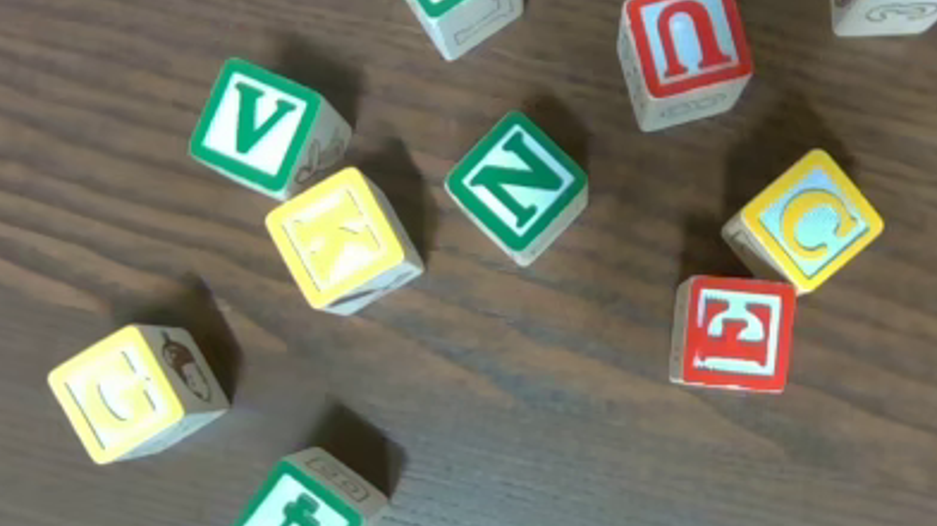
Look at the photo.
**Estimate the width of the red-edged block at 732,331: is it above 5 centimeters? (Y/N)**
N

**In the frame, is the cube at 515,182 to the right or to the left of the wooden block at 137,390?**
right

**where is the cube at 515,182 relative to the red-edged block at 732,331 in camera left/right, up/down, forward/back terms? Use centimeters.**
left: 6.0 centimeters, up: 4.1 centimeters, forward: 0.0 centimeters

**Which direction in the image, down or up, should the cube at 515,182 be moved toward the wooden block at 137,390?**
down

